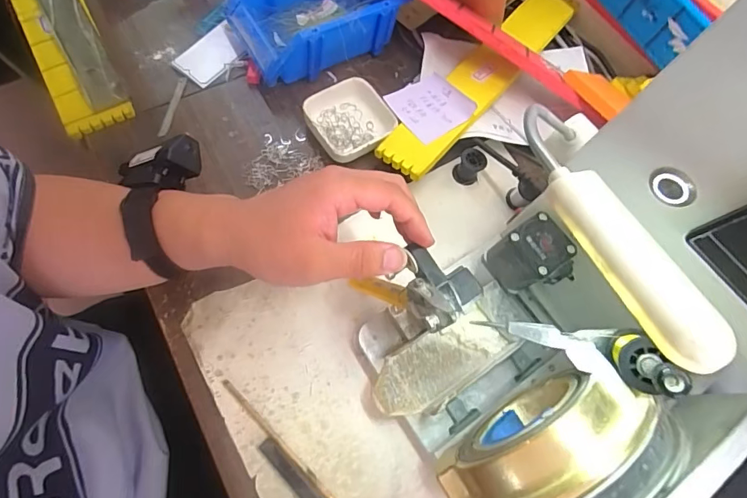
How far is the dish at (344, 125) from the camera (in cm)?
49.5
